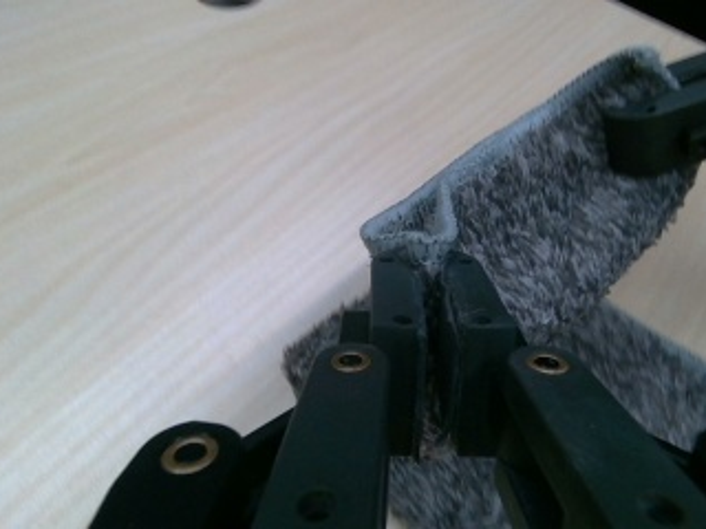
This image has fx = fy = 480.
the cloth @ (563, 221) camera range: 13.3 cm
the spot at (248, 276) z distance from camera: 21.8 cm
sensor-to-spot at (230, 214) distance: 23.8 cm
